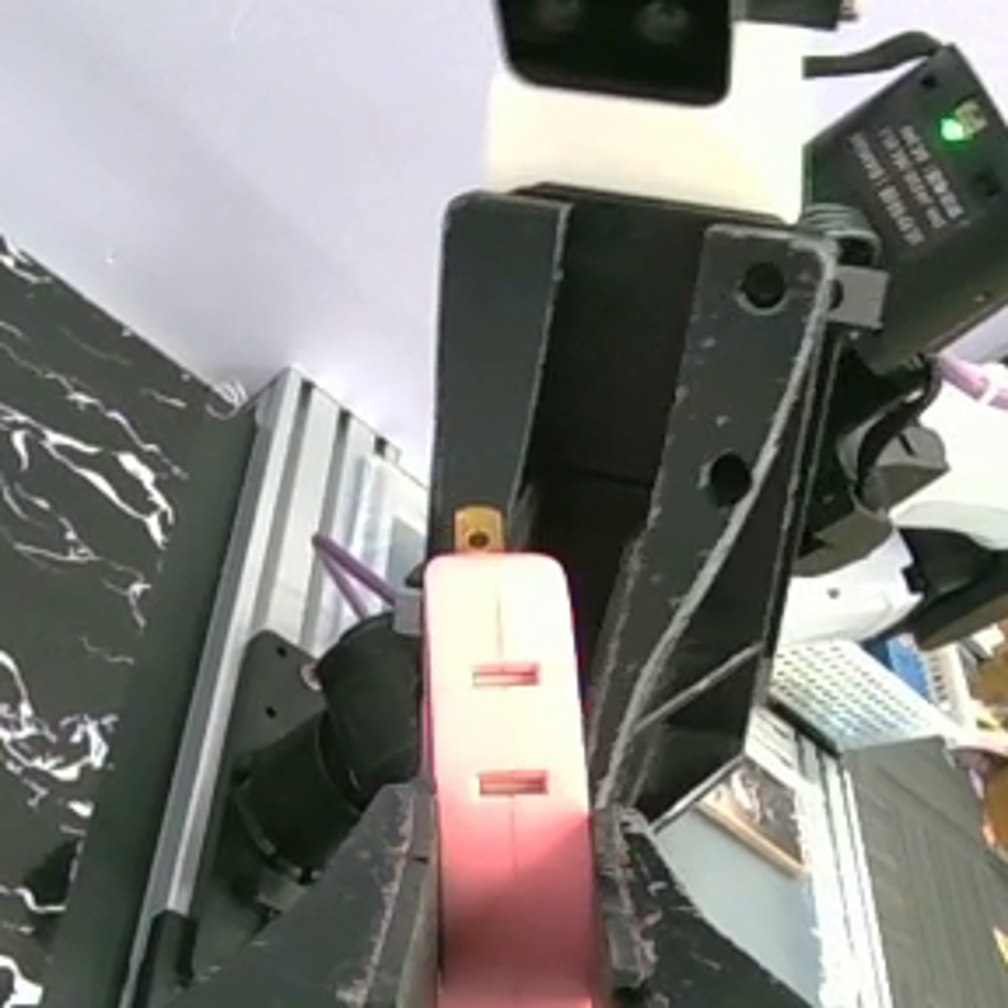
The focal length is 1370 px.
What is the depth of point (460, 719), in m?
0.147
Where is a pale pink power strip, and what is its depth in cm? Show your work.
Pixel: (509, 764)
Edges: (438, 818), (588, 811)
Size in the image = √((588 - 438)² + (818 - 811)²) = 150 px
Actual size ≈ 1.6 cm
Depth = focal length · actual size / size in the image = 1370 · 1.6 / 150 = 14.6 cm
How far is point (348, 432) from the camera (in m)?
0.838
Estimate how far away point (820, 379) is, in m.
0.251
